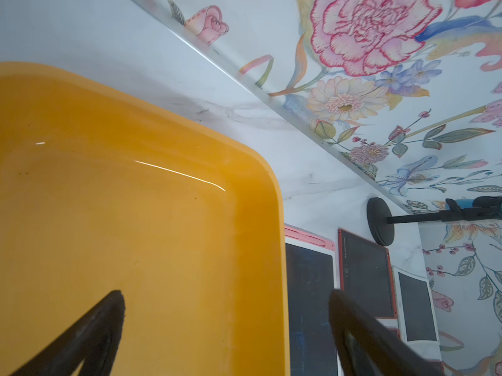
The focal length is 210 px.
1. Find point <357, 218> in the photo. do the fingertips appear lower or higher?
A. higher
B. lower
B.
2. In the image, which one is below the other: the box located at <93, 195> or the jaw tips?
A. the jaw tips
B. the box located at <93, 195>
A.
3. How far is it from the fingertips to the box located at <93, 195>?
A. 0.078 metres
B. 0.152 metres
B.
